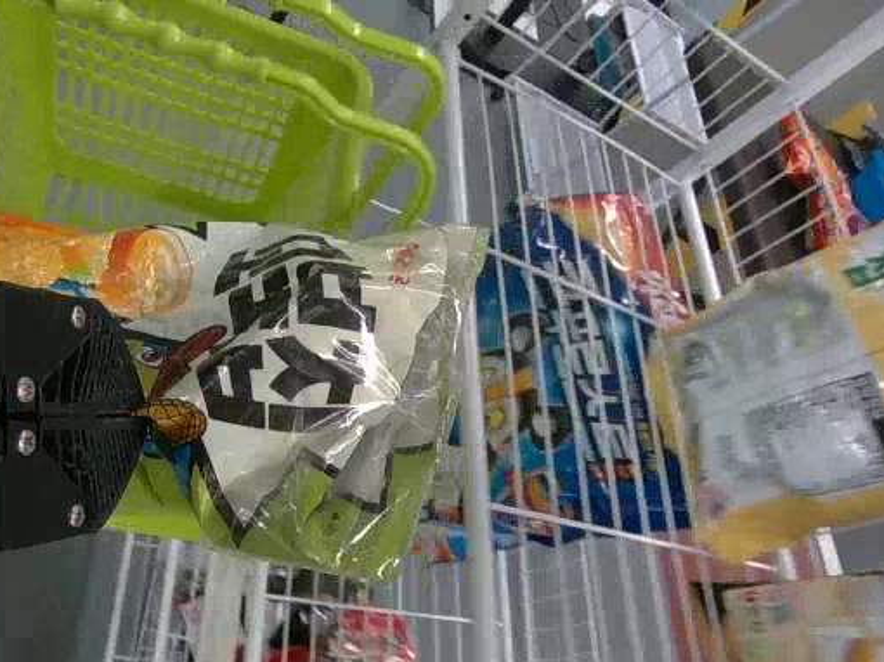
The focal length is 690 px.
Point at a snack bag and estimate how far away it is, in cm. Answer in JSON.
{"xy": [787, 389], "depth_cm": 38.3}
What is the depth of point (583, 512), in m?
0.48
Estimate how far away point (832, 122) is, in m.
1.65
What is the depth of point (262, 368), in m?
0.19
